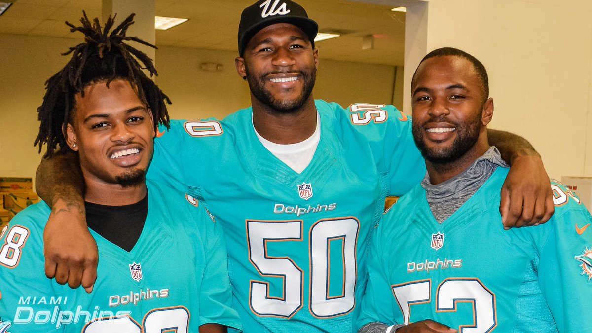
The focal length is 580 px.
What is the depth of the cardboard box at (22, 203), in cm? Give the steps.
Opposite edges: (2, 200), (39, 201)
True span ≈ 34.9 cm
Span in pixels = sqrt((39 - 2)^2 + (201 - 200)^2) = 37 px
Depth = focal length * true span / span in pixels = 580 * 34.9 / 37 = 547.1 cm
